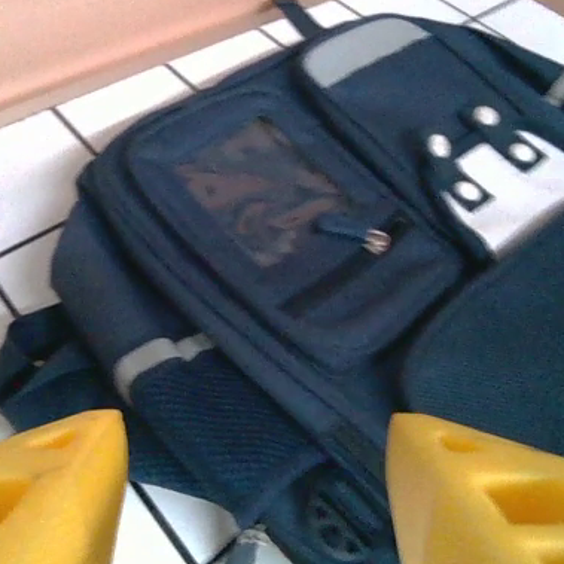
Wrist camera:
Prompt: Still short of the student bag located at (368, 299) after the jaws advance 33 centimeters straight ahead?
Response: Nope

Prompt: aligned with the student bag located at (368, 299) within 4.8 centimeters?
Response: Nope

